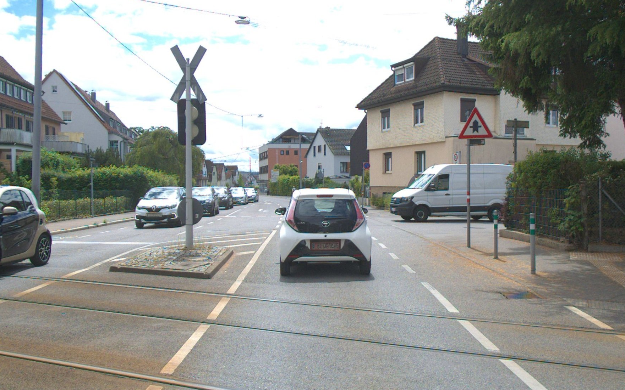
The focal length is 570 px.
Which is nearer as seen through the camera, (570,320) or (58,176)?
(570,320)

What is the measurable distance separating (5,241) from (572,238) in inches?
433

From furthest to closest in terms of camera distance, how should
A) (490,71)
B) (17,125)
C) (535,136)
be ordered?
(17,125)
(535,136)
(490,71)

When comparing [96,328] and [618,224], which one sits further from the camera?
[618,224]

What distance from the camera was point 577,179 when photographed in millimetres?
12806

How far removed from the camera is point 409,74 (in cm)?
3762

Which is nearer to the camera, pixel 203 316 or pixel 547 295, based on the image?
pixel 203 316

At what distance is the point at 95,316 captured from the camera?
7032 millimetres

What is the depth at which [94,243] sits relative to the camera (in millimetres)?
16404

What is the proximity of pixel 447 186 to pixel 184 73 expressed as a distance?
16064 mm

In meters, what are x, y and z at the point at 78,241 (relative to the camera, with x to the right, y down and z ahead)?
(-6.88, 1.32, 16.99)

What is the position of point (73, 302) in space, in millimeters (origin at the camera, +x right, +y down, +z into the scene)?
(-3277, 1407, 7916)

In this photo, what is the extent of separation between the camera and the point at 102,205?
31983 millimetres

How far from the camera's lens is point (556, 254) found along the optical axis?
457 inches

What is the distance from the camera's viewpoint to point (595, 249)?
38.0 feet

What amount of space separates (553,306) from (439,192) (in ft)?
60.3

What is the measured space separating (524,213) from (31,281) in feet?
38.1

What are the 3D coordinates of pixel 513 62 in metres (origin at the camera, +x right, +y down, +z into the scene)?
(5.09, -3.21, 14.44)

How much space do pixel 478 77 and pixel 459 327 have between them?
31.1 m

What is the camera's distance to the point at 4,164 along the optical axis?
1502 inches

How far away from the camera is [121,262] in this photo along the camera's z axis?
11813 millimetres

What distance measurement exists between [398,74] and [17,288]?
32495 mm

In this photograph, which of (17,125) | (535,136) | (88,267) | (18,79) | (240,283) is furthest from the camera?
(18,79)
